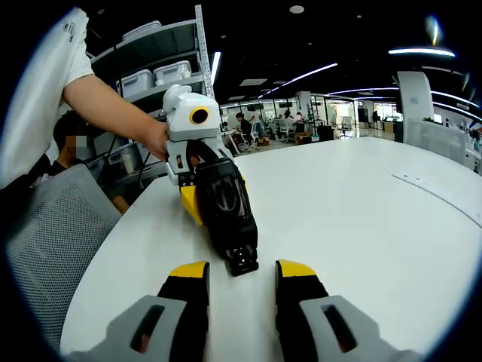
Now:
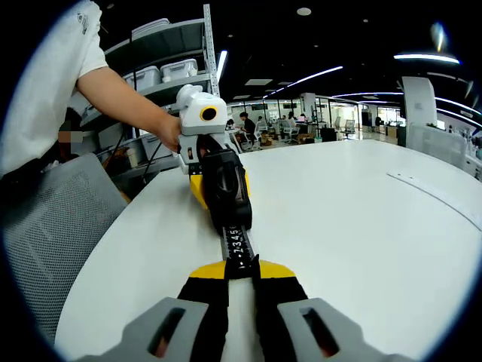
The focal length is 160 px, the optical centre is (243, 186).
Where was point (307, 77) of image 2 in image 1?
[302, 75]
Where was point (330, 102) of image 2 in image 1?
[325, 100]
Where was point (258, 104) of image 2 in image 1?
[254, 104]
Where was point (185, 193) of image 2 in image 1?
[179, 205]
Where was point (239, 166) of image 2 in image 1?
[239, 178]
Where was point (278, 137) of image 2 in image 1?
[275, 137]
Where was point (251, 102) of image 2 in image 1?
[247, 102]
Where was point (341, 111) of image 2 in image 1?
[337, 109]
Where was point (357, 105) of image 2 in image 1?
[353, 102]
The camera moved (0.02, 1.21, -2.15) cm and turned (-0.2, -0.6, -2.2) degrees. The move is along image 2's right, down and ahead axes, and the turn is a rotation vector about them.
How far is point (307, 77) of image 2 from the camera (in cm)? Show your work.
Match in image 1: (302, 75)
Lens distortion: too large to triangulate
Depth by eye ≈ 389.4 cm
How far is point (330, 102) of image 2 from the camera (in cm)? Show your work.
Match in image 1: (325, 100)
Lens distortion: too large to triangulate
Depth by eye ≈ 479.8 cm
